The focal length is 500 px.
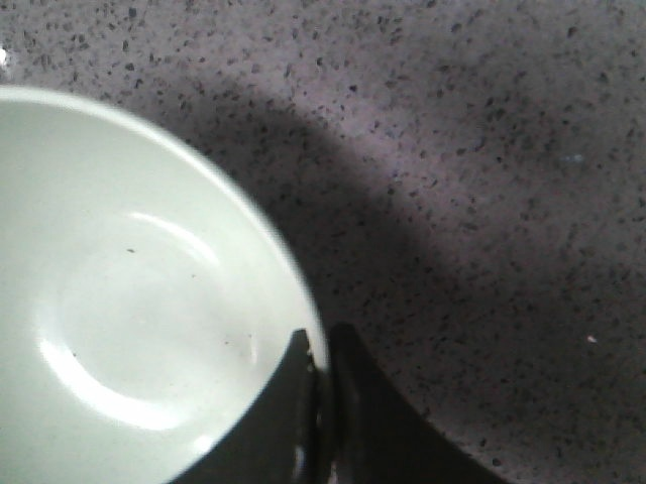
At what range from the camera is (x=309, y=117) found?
162mm

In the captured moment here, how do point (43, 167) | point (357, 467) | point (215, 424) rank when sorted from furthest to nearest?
point (215, 424) > point (43, 167) > point (357, 467)

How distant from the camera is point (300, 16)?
159 millimetres

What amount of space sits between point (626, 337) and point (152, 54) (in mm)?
176

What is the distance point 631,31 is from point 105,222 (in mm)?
162

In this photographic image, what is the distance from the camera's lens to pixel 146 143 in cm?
12.0

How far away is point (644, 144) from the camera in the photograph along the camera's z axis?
14.7 centimetres

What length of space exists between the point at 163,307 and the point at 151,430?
1.52 inches

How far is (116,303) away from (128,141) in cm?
5.6

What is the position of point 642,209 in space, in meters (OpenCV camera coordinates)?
(0.096, -0.006, 0.149)

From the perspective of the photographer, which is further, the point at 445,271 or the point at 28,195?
the point at 445,271

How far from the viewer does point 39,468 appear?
0.483ft

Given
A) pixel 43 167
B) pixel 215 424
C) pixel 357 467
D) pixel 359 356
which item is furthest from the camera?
pixel 215 424

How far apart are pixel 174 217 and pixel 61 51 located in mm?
82

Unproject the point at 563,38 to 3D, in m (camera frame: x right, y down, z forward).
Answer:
(0.072, -0.056, 0.148)

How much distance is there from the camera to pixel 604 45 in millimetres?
146

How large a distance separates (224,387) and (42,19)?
0.139 metres

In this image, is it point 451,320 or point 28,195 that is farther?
point 451,320

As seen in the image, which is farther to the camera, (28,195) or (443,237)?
(443,237)

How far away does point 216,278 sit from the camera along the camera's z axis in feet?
0.477

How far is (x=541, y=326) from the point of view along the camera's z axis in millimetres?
157

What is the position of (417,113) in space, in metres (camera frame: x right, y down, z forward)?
(0.031, -0.037, 0.156)

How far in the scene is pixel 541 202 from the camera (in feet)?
0.503
